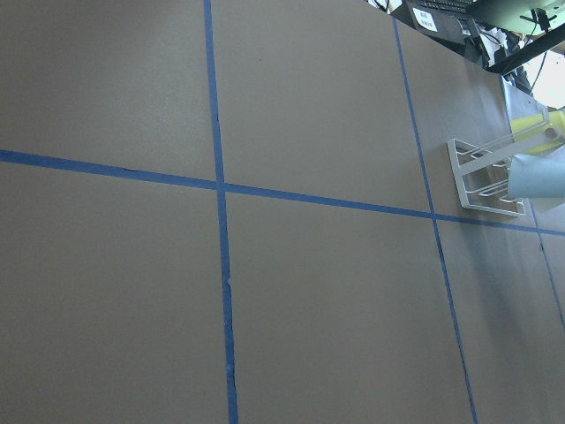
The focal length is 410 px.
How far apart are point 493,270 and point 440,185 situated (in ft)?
0.623

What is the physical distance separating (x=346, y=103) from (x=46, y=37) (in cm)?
39.8

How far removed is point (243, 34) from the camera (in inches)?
20.83

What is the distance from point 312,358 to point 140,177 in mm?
263

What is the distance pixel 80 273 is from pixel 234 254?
148mm

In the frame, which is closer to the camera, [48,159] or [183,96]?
[48,159]

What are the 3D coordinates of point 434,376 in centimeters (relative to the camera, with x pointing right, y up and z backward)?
(20.9, -22.4, -56.5)

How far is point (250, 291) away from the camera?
428 mm

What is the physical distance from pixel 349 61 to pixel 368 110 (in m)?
0.086

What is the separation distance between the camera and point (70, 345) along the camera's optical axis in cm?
31.8

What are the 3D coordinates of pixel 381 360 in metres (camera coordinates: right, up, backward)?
(0.123, -0.183, -0.513)

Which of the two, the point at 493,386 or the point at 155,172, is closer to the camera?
the point at 155,172

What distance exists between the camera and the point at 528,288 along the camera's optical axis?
806mm

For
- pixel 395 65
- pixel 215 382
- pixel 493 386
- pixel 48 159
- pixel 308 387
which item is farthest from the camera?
pixel 395 65

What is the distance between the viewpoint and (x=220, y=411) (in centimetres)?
37.4

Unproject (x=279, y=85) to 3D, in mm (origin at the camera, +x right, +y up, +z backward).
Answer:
(-5, 171, -543)

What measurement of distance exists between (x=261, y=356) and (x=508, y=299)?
549mm

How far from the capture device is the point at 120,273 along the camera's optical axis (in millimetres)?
356

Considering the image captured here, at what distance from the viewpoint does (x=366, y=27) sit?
0.717m

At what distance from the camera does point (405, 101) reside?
28.63 inches

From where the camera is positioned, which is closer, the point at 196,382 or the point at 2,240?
the point at 2,240

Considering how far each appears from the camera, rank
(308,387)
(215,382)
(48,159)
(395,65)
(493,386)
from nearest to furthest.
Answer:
(48,159) < (215,382) < (308,387) < (493,386) < (395,65)

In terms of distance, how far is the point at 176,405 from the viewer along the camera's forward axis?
0.353 m
